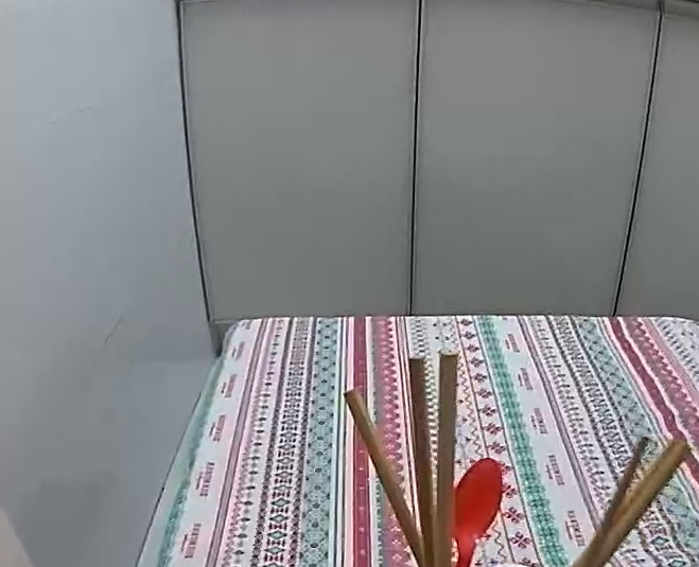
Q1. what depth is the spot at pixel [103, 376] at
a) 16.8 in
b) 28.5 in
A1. b) 28.5 in

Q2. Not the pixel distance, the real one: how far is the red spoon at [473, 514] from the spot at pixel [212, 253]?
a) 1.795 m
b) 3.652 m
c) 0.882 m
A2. c) 0.882 m

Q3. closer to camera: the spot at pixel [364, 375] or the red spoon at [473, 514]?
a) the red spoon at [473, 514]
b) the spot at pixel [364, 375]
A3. a) the red spoon at [473, 514]

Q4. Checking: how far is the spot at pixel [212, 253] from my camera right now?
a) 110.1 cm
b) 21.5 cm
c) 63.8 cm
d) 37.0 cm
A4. a) 110.1 cm

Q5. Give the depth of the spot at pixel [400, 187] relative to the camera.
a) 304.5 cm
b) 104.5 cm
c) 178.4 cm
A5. b) 104.5 cm

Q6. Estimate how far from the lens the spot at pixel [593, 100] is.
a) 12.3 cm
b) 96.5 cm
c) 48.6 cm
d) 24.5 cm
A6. b) 96.5 cm

